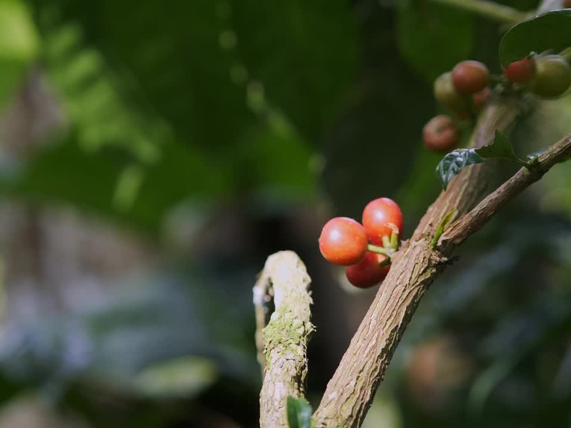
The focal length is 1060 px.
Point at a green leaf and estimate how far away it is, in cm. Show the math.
Pixel: (476, 157)
Opposite edges: (435, 170), (513, 147)
Size in the image = √((513 - 435)² + (170 - 147)²) = 81 px
Actual size ≈ 2.4 cm
Depth = focal length × actual size / size in the image = 1060 × 2.4 / 81 = 31.4 cm
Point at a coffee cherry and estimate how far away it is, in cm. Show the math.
Pixel: (343, 241)
Opposite edges: (322, 230), (365, 252)
Size in the image = √((365 - 322)² + (252 - 230)²) = 48 px
Actual size ≈ 1.5 cm
Depth = focal length × actual size / size in the image = 1060 × 1.5 / 48 = 33.1 cm
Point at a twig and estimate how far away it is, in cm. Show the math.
Pixel: (406, 286)
Opposite edges: (329, 425), (509, 99)
Size in the image = √((509 - 329)² + (425 - 99)²) = 372 px
Actual size ≈ 10.7 cm
Depth = focal length × actual size / size in the image = 1060 × 10.7 / 372 = 30.5 cm
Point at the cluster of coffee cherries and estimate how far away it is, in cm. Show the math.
Pixel: (477, 91)
Opposite edges: (424, 126), (565, 61)
Size in the image = √((565 - 424)² + (126 - 61)²) = 155 px
Actual size ≈ 5.5 cm
Depth = focal length × actual size / size in the image = 1060 × 5.5 / 155 = 37.6 cm
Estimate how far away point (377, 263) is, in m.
0.333
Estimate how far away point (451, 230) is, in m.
0.313
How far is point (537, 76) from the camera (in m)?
0.369
